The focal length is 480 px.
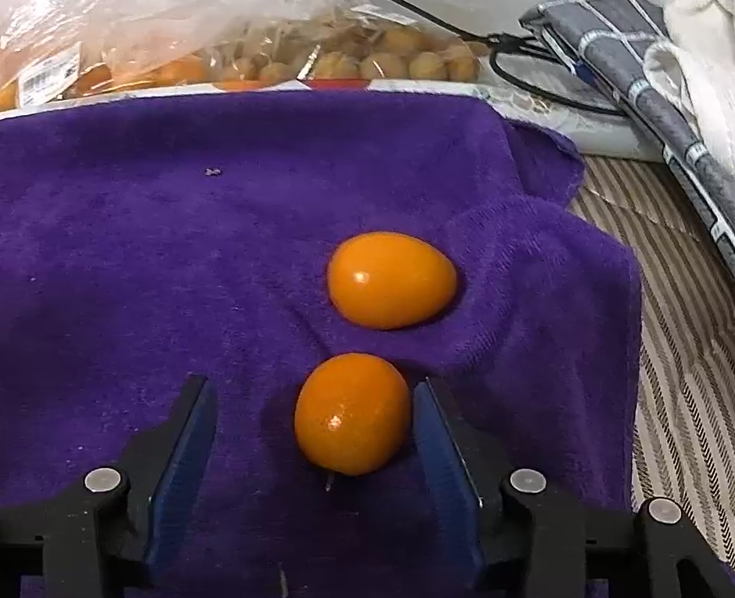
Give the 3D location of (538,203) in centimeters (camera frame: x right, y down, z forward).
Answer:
(5.6, -3.0, 14.6)

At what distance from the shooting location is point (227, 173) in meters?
0.210

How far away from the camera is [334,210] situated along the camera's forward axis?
19.4cm

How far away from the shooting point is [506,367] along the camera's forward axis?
136 millimetres

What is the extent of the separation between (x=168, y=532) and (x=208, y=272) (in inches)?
4.68

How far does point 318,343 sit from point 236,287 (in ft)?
0.130

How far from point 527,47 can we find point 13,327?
327mm

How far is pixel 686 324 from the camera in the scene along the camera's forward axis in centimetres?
17.3

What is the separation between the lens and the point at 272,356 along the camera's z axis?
0.154m

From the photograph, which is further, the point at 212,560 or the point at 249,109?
the point at 249,109

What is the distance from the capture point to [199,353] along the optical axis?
0.506 ft

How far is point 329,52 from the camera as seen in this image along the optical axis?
0.817 ft

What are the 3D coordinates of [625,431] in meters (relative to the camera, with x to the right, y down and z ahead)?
(0.076, 0.039, 0.124)

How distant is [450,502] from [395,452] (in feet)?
0.131

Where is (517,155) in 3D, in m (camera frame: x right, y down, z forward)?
(0.061, -0.056, 0.181)

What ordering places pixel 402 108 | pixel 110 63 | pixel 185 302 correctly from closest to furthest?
pixel 185 302
pixel 402 108
pixel 110 63

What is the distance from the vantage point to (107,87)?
0.766 feet

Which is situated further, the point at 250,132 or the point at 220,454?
the point at 250,132

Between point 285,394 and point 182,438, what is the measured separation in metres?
0.058

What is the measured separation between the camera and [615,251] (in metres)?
0.137

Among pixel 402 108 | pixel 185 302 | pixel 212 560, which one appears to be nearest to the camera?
pixel 212 560

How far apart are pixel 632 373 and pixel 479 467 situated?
0.244 ft

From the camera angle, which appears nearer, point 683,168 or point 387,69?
point 683,168
